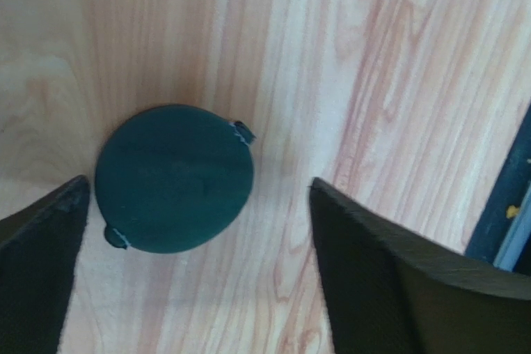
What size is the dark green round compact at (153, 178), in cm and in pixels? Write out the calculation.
Actual size: about 5.1 cm
Endpoints: (94, 176), (252, 182)
Apparent size = sqrt((252 - 94)^2 + (182 - 176)^2) = 158 px
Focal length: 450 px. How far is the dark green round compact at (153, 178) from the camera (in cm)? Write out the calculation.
Depth = focal length * actual size / apparent size = 450 * 5.1 / 158 = 14.5 cm
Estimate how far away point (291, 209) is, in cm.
16.7
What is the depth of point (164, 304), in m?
0.18
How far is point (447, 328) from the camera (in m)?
0.07
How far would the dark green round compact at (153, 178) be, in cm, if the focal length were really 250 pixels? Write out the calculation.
Depth = focal length * actual size / apparent size = 250 * 5.1 / 158 = 8.1 cm
